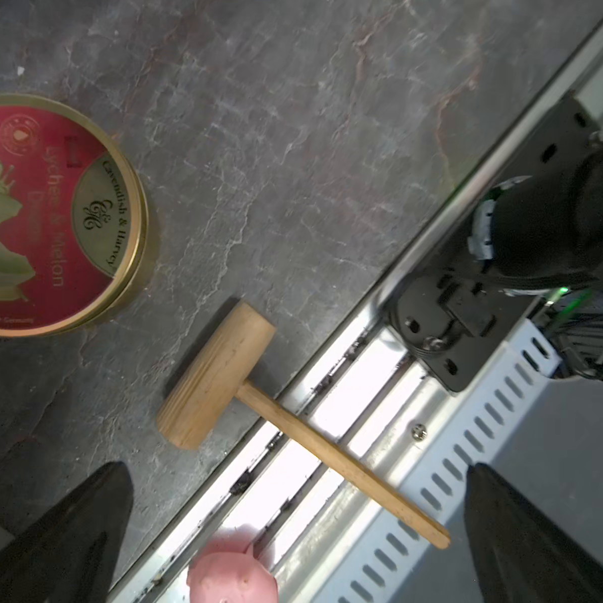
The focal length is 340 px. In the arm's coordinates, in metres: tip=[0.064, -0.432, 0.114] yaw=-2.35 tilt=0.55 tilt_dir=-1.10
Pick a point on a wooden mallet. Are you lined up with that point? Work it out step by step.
Wooden mallet: at (216, 376)
Where the gripper would land: (259, 402)
Offset right in the picture ~ -0.023 m
Offset up in the picture ~ 0.016 m
Picture right, in the arm's axes = (cos(yaw), sin(yaw)) = (cos(-2.35), sin(-2.35)) = (-0.703, -0.711)
Picture up, in the arm's axes = (-sin(yaw), cos(yaw)) = (0.711, -0.703)
Move = offset right * picture right + offset up * picture up = -0.023 * (-0.703, -0.711) + 0.016 * (0.711, -0.703) = (0.028, 0.005) m
Goal = tip + move = (0.064, -0.432) + (0.028, 0.005) = (0.092, -0.427) m
Distance to move = sqrt(0.028**2 + 0.005**2) = 0.028 m
Lined up (within 0.02 m)? 0.028 >= 0.02, so no
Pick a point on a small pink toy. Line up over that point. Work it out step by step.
Small pink toy: at (232, 574)
Where the gripper would land: (259, 402)
Offset right in the picture ~ -0.014 m
Offset up in the picture ~ -0.080 m
Picture right, in the arm's axes = (cos(yaw), sin(yaw)) = (cos(-2.35), sin(-2.35)) = (-0.703, -0.711)
Picture up, in the arm's axes = (-sin(yaw), cos(yaw)) = (0.711, -0.703)
Move = offset right * picture right + offset up * picture up = -0.014 * (-0.703, -0.711) + (-0.080) * (0.711, -0.703) = (-0.047, 0.066) m
Goal = tip + move = (0.064, -0.432) + (-0.047, 0.066) = (0.017, -0.366) m
Distance to move = sqrt((-0.047)**2 + 0.066**2) = 0.081 m
Lined up before the move (within 0.02 m)? 0.081 >= 0.02, so no
